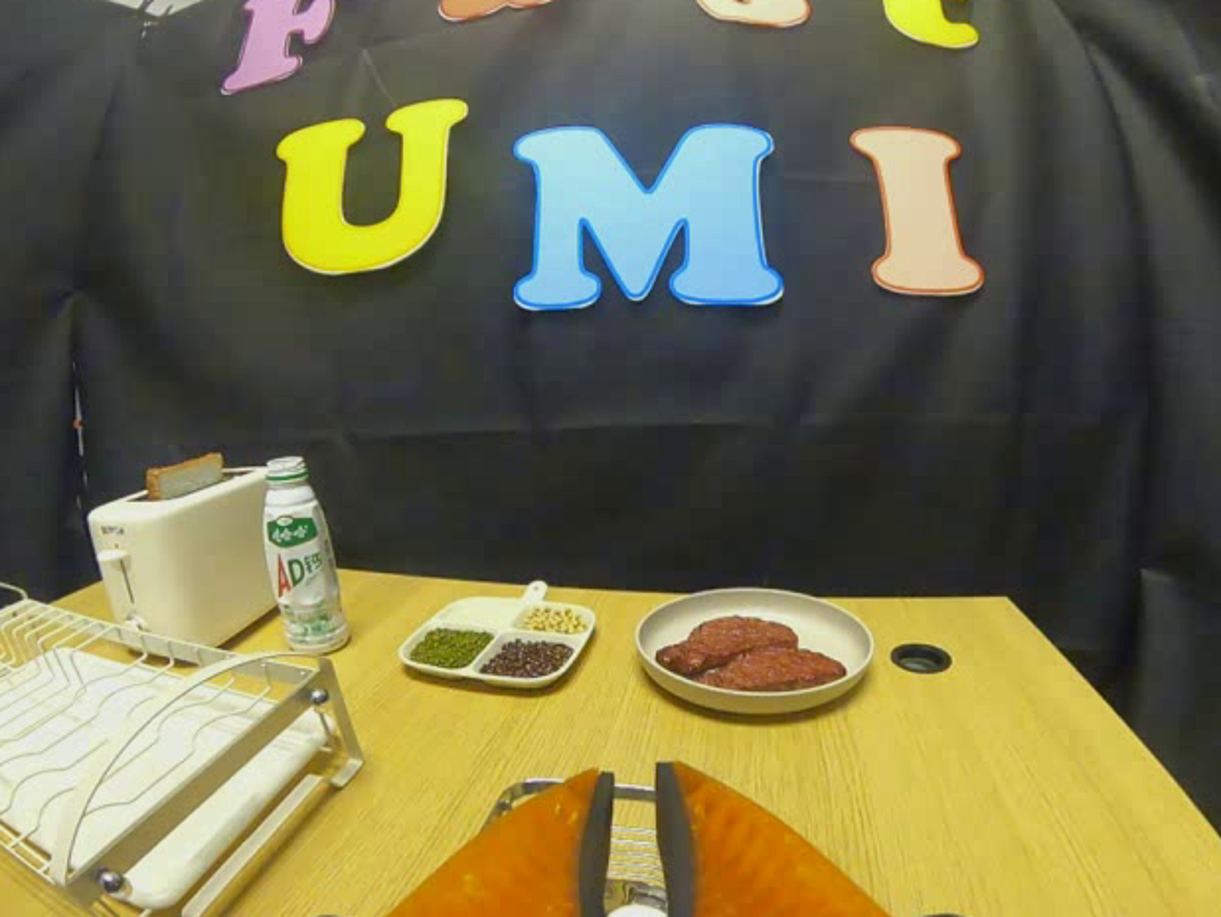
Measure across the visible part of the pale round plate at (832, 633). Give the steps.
Physical size ≈ 20.0 cm
Edges: (639, 652), (874, 652)
Apparent size = 874 − 639 = 235 px
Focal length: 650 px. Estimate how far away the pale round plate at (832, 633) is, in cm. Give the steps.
Depth = focal length × physical size / apparent size = 650 × 20.0 / 235 = 55.3 cm
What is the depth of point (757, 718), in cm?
45.5
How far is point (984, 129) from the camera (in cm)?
66.0
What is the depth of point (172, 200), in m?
0.711
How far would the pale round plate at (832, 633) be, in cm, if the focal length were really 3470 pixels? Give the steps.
Depth = focal length × physical size / apparent size = 3470 × 20.0 / 235 = 295.3 cm
